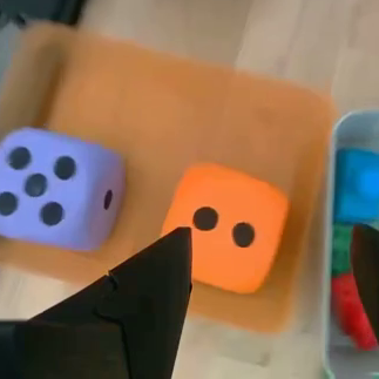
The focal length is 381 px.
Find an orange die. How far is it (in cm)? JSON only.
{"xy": [222, 229], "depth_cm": 25.7}
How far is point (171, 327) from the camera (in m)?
0.086
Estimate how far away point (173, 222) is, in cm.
25.7
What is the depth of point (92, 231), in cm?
27.6
